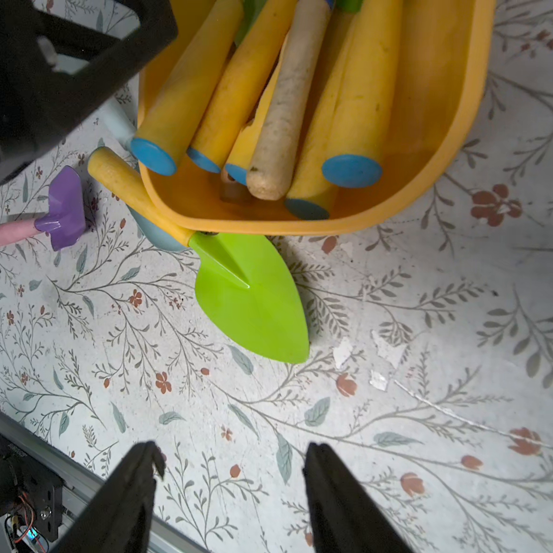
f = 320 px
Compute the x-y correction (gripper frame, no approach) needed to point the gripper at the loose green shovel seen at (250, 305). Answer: Right: 10mm / down: 29mm
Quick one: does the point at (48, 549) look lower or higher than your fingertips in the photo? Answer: Lower
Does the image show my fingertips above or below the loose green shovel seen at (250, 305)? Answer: Below
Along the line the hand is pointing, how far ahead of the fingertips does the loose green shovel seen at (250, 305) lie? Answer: Approx. 131mm
